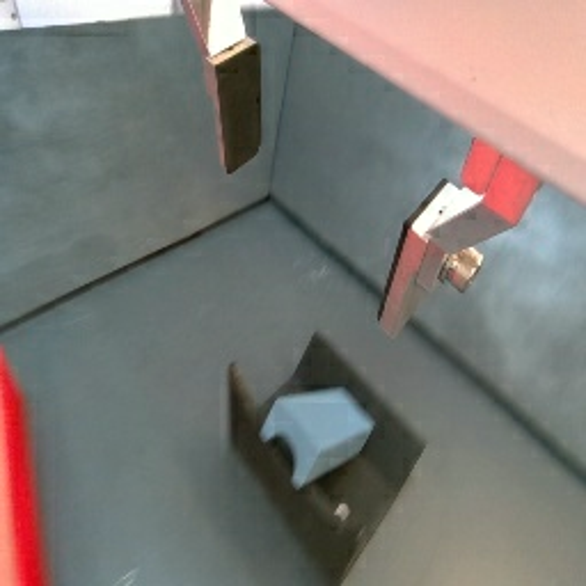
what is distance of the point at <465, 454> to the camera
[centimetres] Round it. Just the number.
32
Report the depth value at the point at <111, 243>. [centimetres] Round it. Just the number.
40
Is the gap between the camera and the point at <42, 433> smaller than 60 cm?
Yes
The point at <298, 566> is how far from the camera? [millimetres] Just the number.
255
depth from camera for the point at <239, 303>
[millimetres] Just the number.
404
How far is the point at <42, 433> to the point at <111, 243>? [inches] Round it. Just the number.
7
